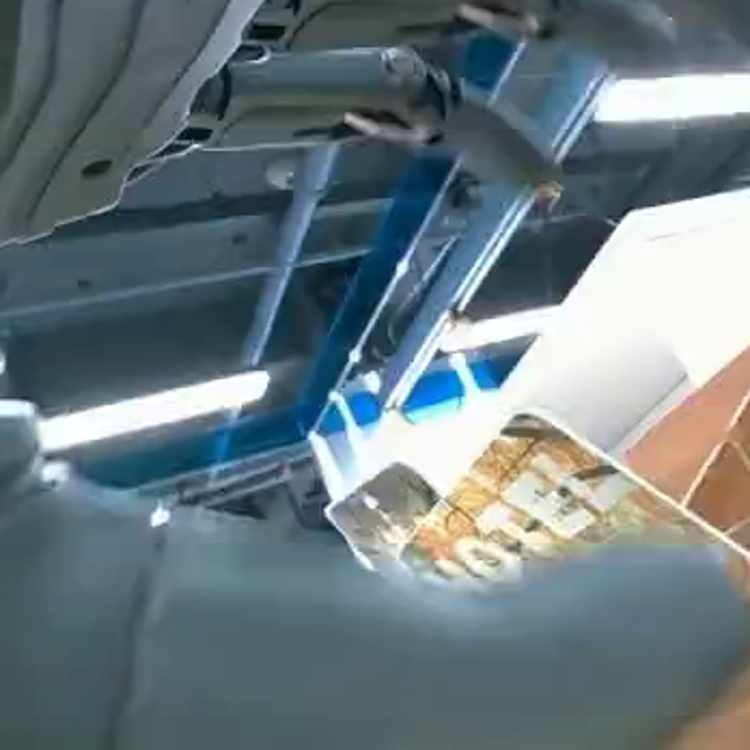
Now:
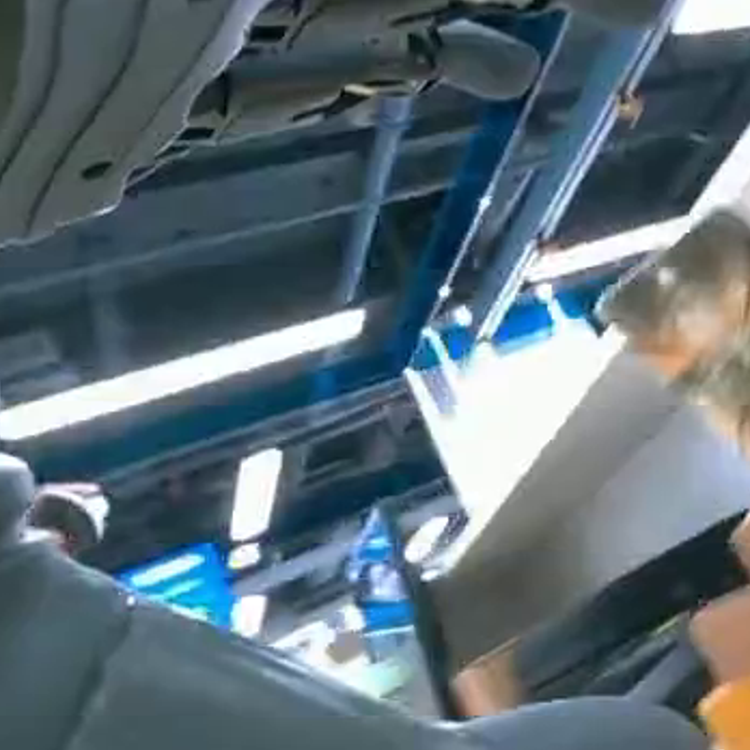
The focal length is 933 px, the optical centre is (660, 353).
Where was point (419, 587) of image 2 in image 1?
hidden
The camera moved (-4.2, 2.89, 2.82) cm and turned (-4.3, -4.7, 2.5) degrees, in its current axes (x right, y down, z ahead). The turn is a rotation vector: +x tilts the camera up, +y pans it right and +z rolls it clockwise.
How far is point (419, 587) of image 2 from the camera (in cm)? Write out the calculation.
Match in image 1: hidden, so can't triangulate
Depth by eye ≈ 112.7 cm
